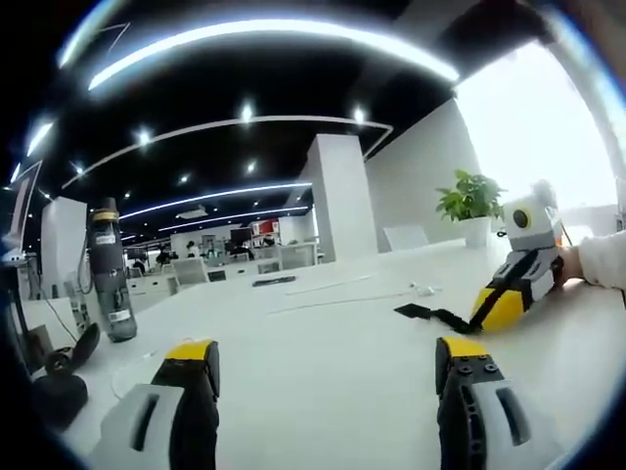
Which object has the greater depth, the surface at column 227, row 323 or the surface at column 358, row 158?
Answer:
The surface at column 358, row 158.
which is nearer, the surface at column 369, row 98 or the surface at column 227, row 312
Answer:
The surface at column 227, row 312.
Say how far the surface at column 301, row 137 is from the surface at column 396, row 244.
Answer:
2.65m.
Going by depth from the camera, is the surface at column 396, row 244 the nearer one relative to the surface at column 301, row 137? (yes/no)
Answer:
Yes.
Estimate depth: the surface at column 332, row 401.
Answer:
0.11m.
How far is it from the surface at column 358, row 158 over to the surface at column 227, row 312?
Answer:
3.25m.
